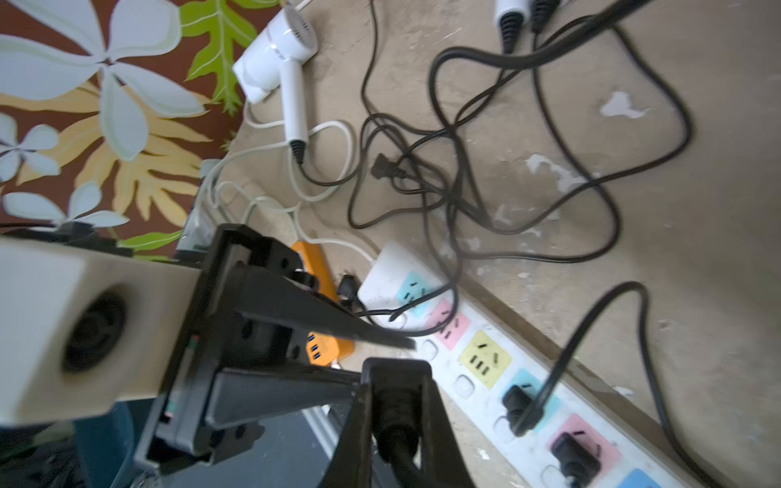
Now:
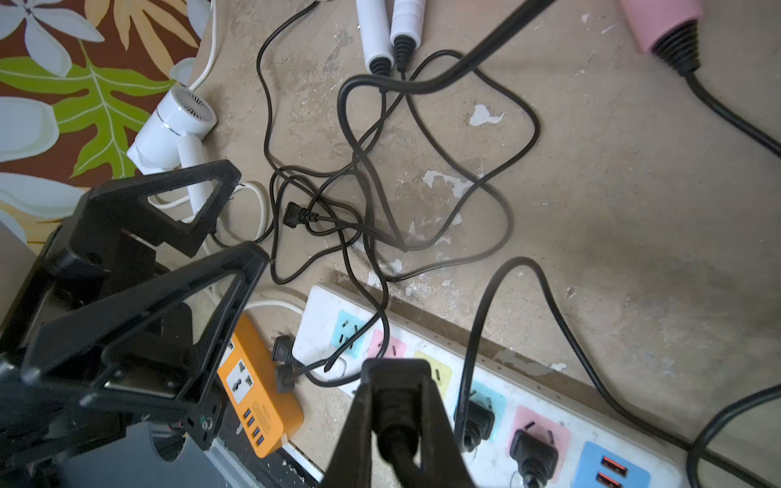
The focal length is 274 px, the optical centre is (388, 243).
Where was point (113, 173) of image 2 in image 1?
[217, 83]
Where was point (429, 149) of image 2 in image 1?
[543, 130]
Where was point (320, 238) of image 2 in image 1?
[402, 195]
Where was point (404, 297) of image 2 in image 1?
[474, 275]
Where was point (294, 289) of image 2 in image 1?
[367, 236]
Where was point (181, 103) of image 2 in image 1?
[291, 26]
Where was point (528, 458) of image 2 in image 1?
[573, 461]
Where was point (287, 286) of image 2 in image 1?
[361, 232]
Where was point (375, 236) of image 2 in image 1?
[460, 208]
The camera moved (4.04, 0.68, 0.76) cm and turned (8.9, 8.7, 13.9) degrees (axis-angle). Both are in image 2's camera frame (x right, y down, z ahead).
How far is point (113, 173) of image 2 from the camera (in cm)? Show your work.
Match in image 1: (217, 83)
Lens distortion: small, but non-square pixels can throw off triangulation
Estimated depth ~ 50.8 cm
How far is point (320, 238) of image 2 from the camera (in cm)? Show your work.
Match in image 1: (402, 195)
Lens distortion: small
Corrected for the turn = (402, 195) rotated by (-8.9, -8.7, -13.9) degrees = (354, 241)
Shift in x = 354 - 320 = 34 px
Pixels from centre = 354 - 388 = -34 px
Depth = (focal length * move right - pixels from centre * move ahead) / shift = (274 * 4.04 - (-34) * 0.76) / 34 = (1106.96 - (-25.84)) / 34 = 1132.8 / 34 = 33.3 cm
